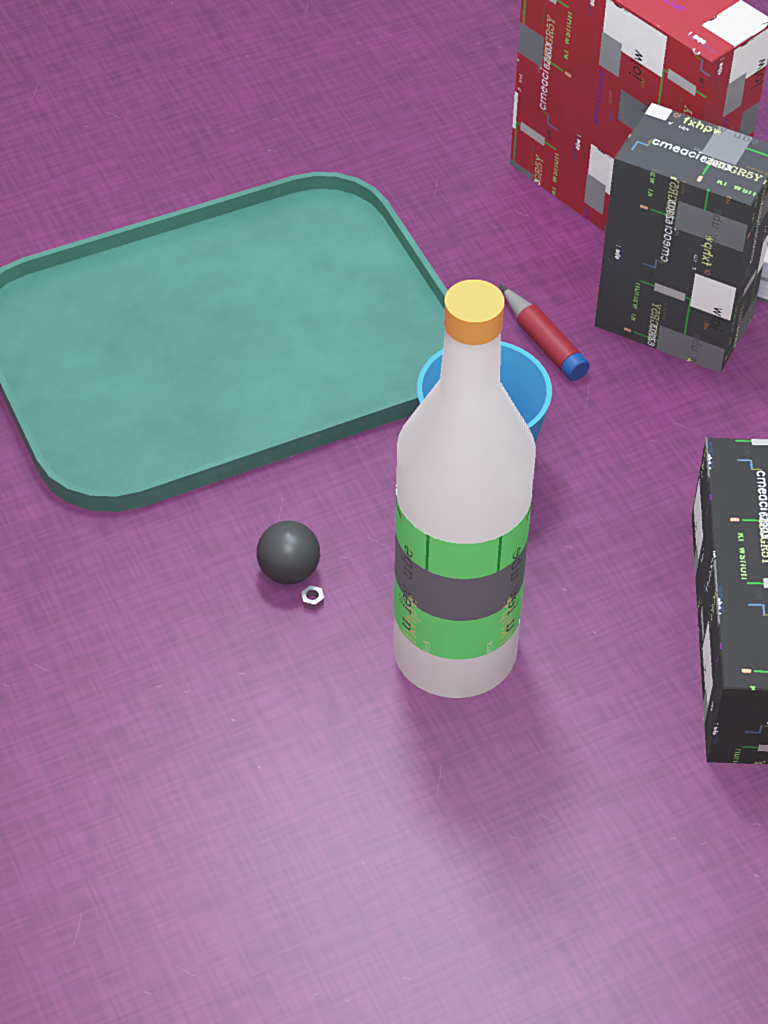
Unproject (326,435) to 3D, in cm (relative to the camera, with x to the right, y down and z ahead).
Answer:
(-3.8, -5.0, 146.2)

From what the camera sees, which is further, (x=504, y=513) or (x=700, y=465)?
(x=700, y=465)

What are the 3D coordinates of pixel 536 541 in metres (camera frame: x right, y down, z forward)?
(0.097, 0.019, 1.419)

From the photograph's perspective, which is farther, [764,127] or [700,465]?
[764,127]

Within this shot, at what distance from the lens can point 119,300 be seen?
1.546 metres

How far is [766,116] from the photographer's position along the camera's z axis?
1.677 meters

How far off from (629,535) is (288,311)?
0.295 metres

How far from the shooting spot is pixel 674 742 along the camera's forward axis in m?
1.324

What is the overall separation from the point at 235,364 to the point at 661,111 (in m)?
0.329

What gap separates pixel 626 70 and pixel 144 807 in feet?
1.912

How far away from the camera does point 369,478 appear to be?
145.0 centimetres

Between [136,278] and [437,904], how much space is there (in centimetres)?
53.1

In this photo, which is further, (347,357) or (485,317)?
(347,357)

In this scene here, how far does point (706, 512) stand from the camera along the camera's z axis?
1356mm

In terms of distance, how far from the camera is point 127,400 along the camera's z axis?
148.7 centimetres

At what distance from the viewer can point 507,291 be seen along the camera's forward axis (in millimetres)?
1542

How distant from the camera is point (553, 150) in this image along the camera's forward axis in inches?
62.58
